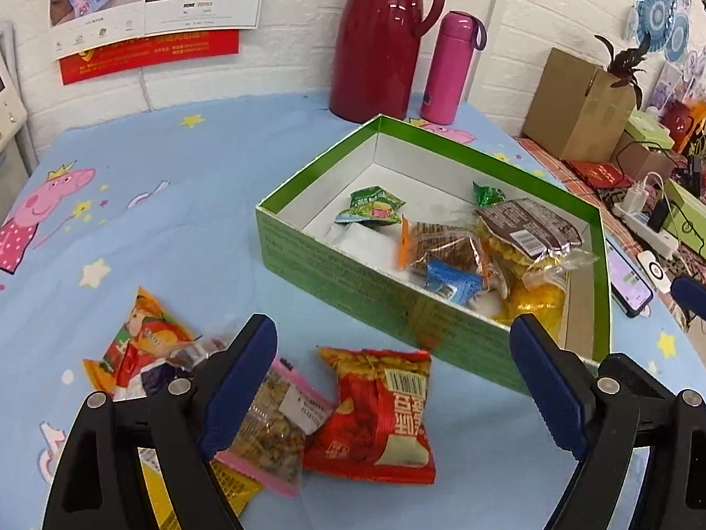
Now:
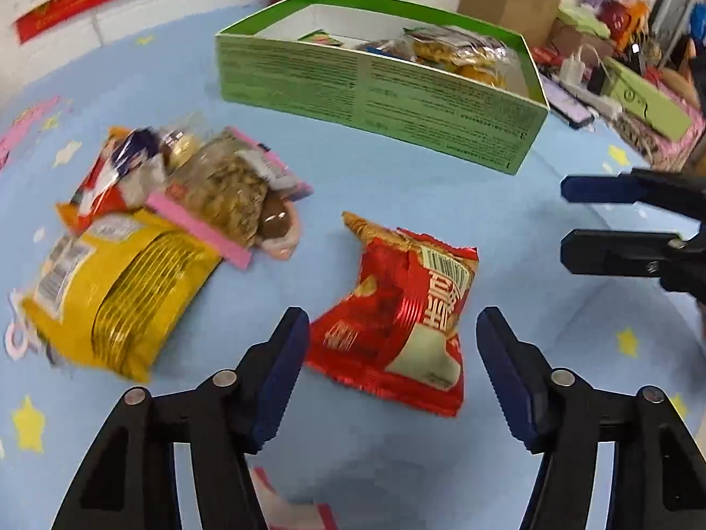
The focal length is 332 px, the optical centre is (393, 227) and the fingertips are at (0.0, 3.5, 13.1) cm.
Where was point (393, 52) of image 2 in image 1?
[457, 255]
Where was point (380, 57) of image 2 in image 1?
[440, 301]
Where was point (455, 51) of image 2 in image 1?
[528, 259]
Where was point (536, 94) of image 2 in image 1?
[603, 332]
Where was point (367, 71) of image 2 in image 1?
[425, 310]
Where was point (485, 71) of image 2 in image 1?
[555, 282]
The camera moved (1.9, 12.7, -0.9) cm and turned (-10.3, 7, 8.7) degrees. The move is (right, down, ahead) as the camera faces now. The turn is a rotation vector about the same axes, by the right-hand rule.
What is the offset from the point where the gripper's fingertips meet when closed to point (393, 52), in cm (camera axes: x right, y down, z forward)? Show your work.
Match in image 1: (457, 255)
Lens distortion: too large to triangulate
Estimated depth ≈ 26.8 cm
Right of the camera ≈ 0.0 cm
Down from the camera ≈ -15.7 cm
Offset = (right, down, depth) - fingertips = (0.0, -15.7, 26.8) - (0.0, 3.5, 13.1) = (0.0, -19.2, 13.7) cm
Between the fingers? no
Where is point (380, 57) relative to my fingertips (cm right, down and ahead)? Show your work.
Match in image 1: (440, 301)
Lens distortion: too large to triangulate
Estimated depth ≈ 21.3 cm
Right of the camera ≈ -0.9 cm
Down from the camera ≈ -12.0 cm
Offset = (right, down, depth) - fingertips = (-0.9, -12.0, 21.3) - (0.0, 3.5, 13.1) = (-0.9, -15.5, 8.2) cm
Between the fingers? no
